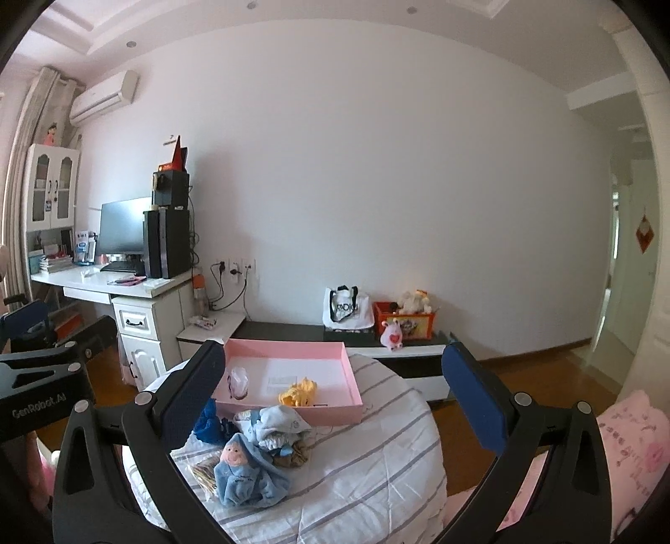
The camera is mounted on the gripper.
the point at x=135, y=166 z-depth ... 53.4 inches
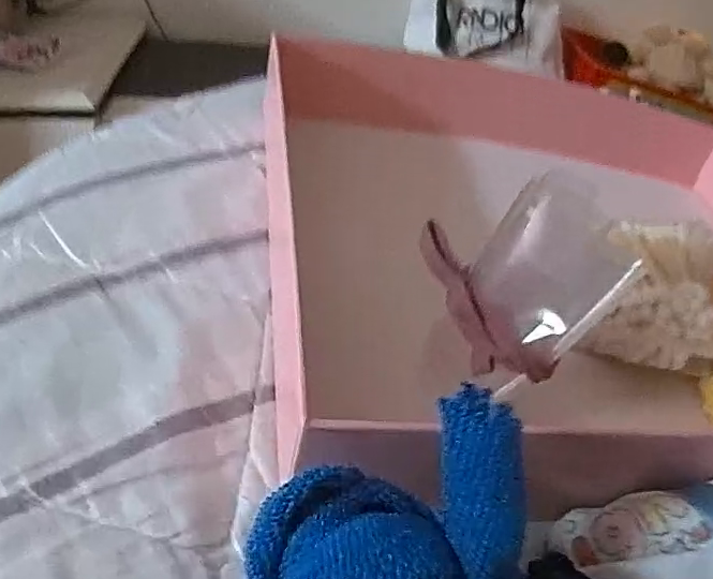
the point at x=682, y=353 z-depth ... 9.2 inches
